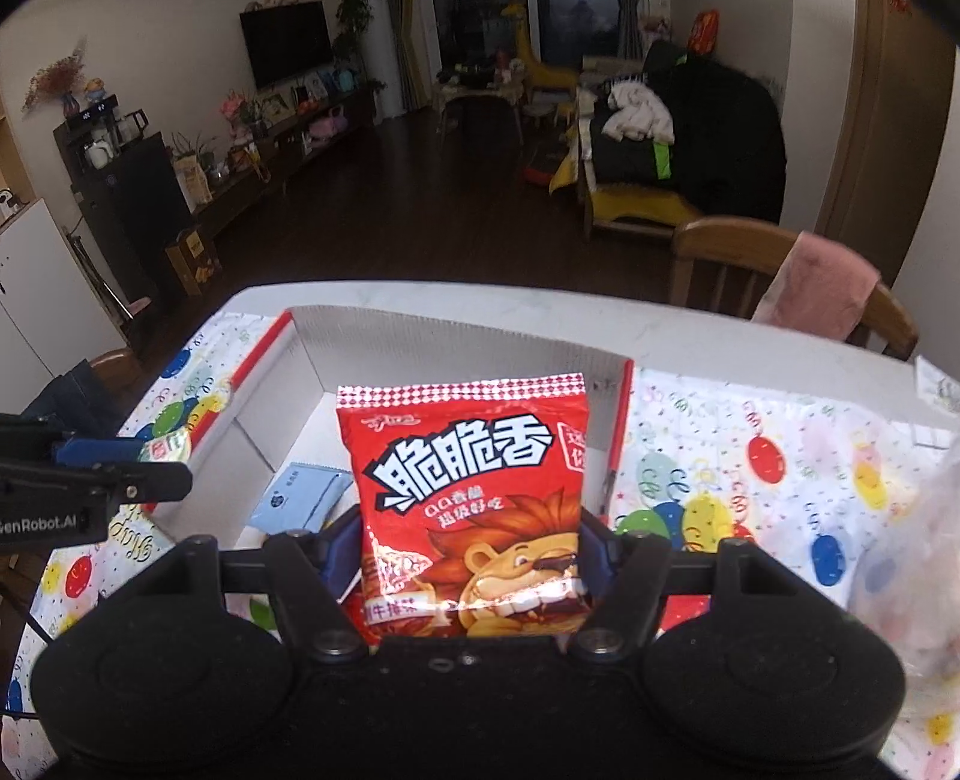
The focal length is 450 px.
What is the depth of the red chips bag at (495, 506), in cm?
13.0
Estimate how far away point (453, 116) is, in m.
3.148
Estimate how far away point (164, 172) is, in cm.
164.4
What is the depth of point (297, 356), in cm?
37.3
